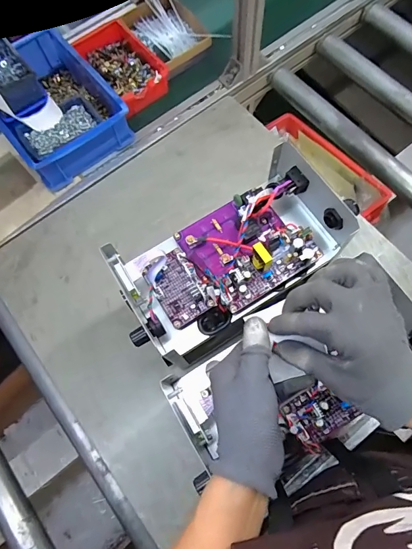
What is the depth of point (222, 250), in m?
0.434
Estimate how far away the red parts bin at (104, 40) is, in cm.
78.1
